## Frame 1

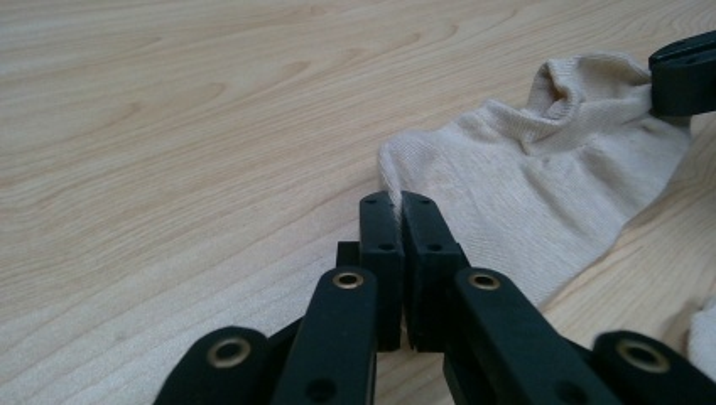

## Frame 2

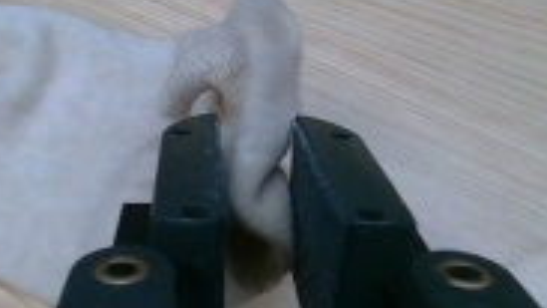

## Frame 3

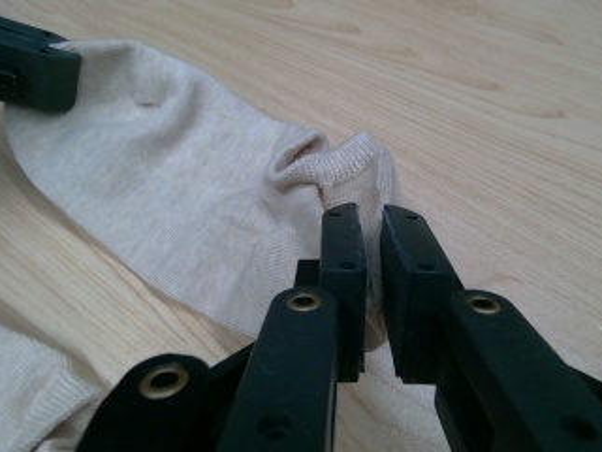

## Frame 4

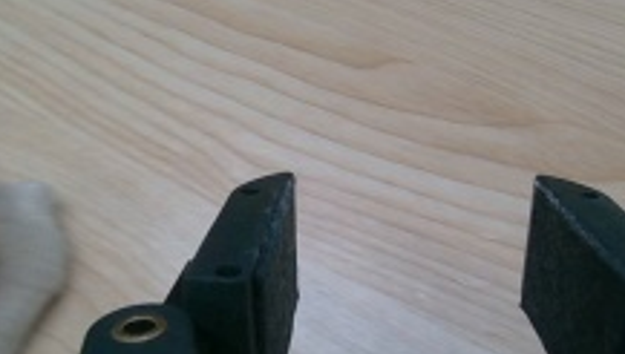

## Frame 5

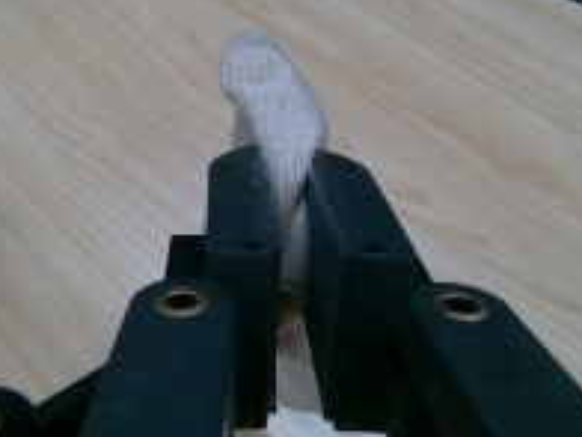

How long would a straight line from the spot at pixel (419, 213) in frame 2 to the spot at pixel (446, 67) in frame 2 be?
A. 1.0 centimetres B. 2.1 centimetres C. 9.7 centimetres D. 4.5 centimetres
D.
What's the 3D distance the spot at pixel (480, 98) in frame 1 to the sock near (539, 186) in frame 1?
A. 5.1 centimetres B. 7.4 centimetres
B.
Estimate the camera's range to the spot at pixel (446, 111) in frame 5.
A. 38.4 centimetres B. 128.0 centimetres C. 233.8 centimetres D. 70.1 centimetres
A.
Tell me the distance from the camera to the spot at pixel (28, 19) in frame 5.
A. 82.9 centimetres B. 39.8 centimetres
B.
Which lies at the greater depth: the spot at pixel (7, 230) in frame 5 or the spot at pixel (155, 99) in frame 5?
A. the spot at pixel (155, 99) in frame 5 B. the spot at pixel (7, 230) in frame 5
A.
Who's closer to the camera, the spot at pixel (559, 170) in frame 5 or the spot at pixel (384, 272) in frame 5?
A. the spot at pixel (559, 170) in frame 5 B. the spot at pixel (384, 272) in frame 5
B.
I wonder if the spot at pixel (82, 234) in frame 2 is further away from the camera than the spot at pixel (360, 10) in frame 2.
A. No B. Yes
A.
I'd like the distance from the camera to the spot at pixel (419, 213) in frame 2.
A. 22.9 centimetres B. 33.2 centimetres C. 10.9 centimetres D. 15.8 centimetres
D.
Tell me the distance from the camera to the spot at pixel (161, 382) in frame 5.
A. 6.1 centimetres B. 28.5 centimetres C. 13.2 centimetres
A.
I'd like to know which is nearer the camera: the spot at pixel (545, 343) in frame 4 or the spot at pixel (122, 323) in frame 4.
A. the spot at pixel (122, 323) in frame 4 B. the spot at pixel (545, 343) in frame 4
A.
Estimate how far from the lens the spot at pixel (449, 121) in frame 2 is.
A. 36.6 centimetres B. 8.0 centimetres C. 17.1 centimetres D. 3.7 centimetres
C.
